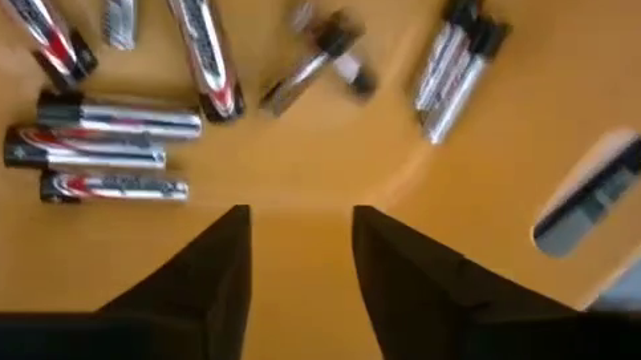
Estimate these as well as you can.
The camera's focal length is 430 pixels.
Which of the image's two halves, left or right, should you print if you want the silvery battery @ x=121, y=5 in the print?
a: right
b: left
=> b: left
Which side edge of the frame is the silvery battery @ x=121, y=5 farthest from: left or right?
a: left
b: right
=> b: right
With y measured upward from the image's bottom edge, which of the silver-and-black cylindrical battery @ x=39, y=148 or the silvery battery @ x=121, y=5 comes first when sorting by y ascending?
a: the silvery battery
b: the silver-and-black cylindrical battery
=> b: the silver-and-black cylindrical battery
